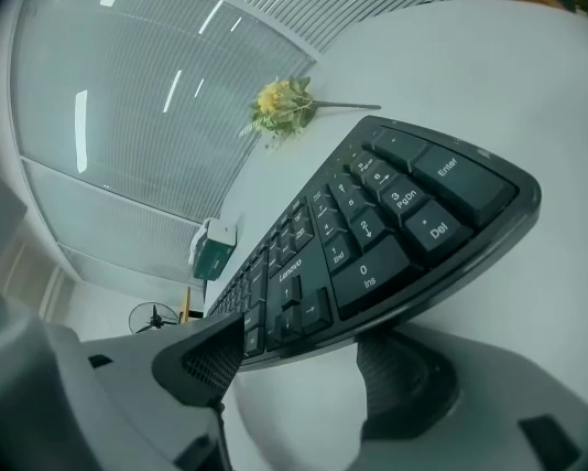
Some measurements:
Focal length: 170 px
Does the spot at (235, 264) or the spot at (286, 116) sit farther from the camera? spot at (235, 264)
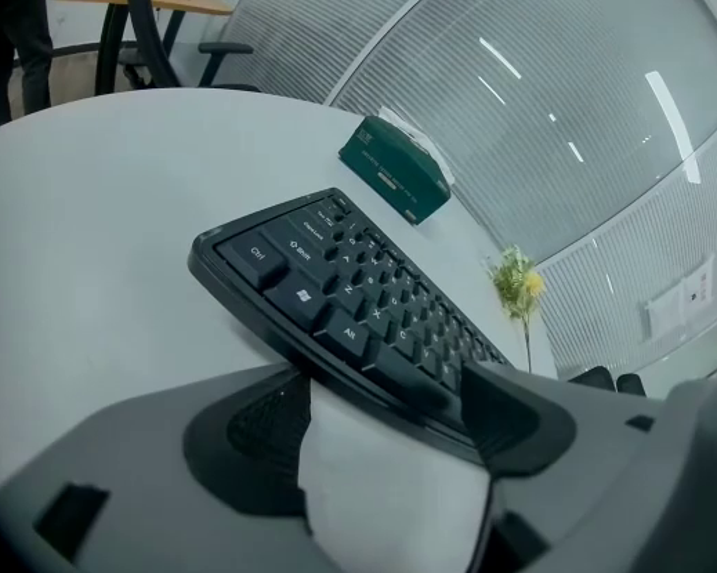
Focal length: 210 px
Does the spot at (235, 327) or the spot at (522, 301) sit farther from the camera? spot at (522, 301)
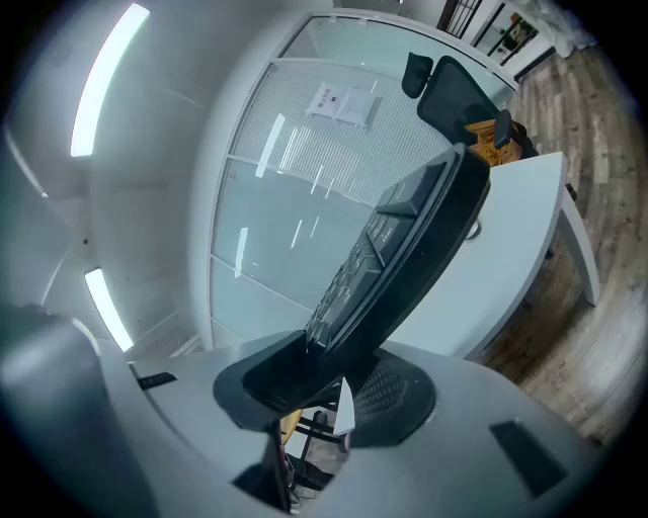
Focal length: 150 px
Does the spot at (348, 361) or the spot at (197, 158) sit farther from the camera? spot at (197, 158)
